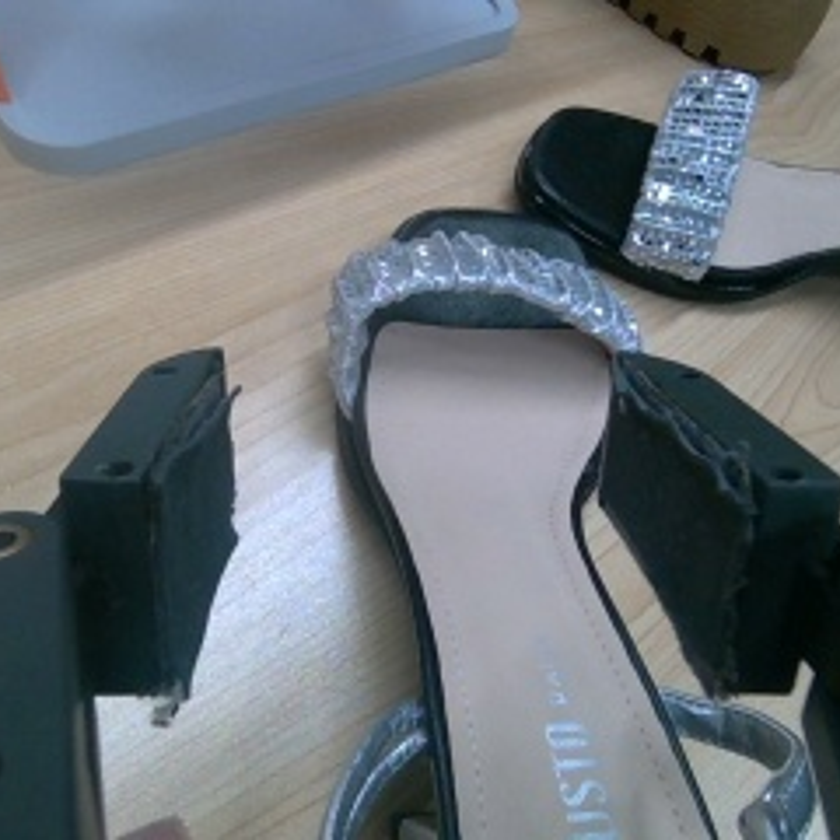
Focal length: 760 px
<question>would the silver strap seen at [698, 148] be more than 13 mm across
True or false?</question>
<answer>true</answer>
<question>Find the distance between the beige insole seen at [488, 397] and the camera. I need it in millimetres. No need to be exact.</question>
<answer>approx. 229 mm</answer>
<question>Checking: how far is the silver strap seen at [698, 148] from my camera right now (millimetres)? No need to be exact.</question>
<answer>approx. 271 mm</answer>
